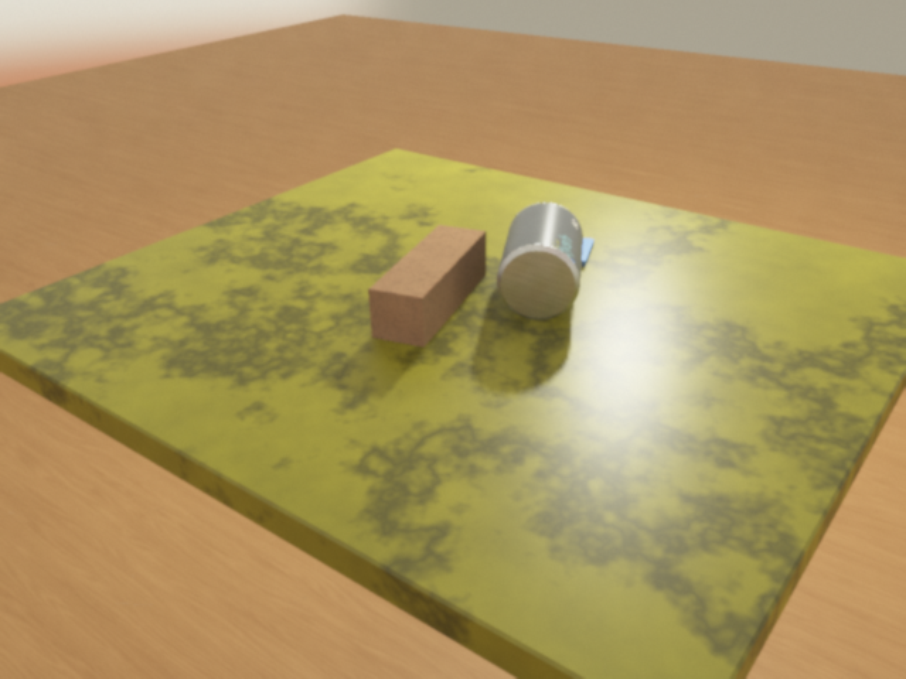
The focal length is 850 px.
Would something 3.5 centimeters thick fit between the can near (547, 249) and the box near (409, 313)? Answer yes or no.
no
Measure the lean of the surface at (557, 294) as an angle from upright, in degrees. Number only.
0
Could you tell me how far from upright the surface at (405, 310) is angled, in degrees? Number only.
0
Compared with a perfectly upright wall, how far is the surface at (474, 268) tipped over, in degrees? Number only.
0
